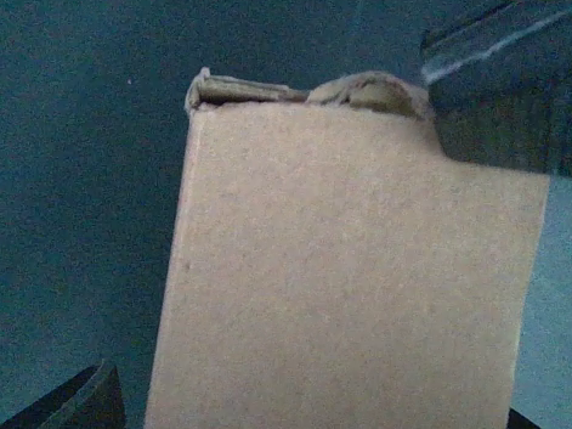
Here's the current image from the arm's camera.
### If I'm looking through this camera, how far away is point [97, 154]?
15.9 cm

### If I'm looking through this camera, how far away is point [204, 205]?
7.5 cm

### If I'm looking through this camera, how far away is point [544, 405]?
17.9 cm

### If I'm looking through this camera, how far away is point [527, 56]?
5.0 cm

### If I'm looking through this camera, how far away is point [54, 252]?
15.9 cm

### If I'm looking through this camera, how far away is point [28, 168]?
15.7 cm

